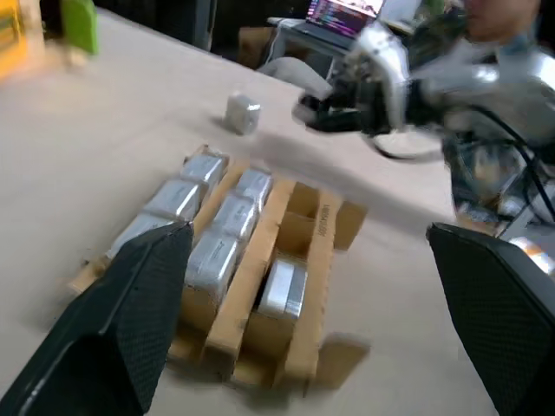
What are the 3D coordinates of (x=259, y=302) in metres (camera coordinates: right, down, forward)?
(-0.010, 0.055, 0.206)

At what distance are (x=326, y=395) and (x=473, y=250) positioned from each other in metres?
0.164

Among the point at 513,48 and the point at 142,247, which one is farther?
the point at 513,48

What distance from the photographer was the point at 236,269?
0.217m

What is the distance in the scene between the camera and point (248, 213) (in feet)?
0.793

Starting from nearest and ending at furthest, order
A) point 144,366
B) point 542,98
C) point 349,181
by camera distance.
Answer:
point 144,366
point 542,98
point 349,181

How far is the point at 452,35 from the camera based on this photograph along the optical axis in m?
0.899

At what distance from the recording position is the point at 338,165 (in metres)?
0.457

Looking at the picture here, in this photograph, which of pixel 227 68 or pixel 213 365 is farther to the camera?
pixel 227 68

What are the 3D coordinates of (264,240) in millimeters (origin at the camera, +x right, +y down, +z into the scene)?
(-9, 21, 243)

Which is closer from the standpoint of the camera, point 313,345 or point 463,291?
point 463,291

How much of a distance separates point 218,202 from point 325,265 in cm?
9.5

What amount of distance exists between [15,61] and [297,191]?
383 millimetres

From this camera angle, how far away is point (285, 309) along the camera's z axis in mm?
190

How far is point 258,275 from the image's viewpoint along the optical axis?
0.217 meters

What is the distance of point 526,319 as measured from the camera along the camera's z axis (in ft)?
0.204

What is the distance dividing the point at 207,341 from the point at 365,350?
8.6cm

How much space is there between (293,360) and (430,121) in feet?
0.958

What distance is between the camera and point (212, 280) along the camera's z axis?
192 millimetres

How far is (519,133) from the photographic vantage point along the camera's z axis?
327mm

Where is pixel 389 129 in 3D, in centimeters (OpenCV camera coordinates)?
(12.4, -8.9, 37.4)

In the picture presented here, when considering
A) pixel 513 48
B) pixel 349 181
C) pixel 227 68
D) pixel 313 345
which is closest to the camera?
pixel 313 345

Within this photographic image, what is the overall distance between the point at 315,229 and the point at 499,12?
0.905m
